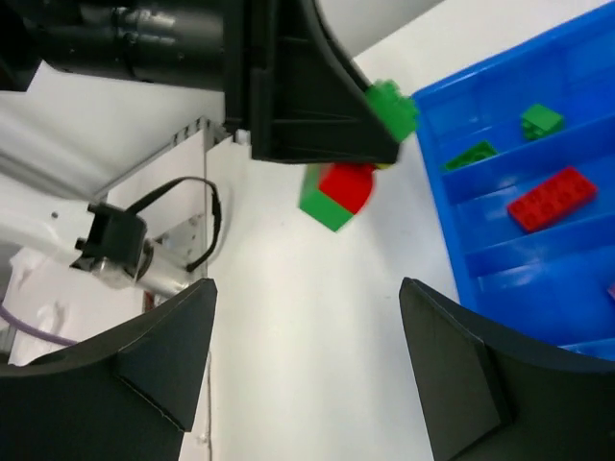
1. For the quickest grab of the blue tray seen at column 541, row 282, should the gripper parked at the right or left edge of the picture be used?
Right.
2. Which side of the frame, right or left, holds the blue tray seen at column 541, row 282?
Right.
